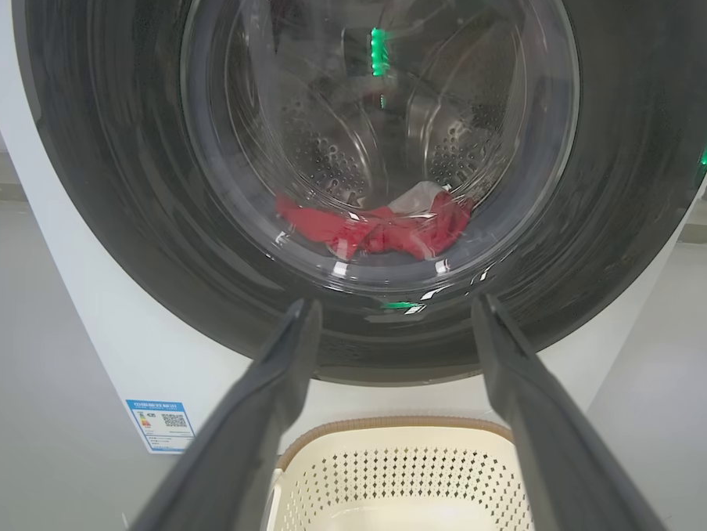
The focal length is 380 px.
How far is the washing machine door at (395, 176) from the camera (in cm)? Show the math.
True span: about 48.1 cm
Endpoints: (58, 176), (701, 176)
Span in pixels = 701 - 58 = 643 px
Distance = focal length * true span / span in pixels = 380 * 48.1 / 643 = 28.4 cm
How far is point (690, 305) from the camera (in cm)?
101.1
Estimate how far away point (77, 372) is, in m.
0.65
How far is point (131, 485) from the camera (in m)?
0.50
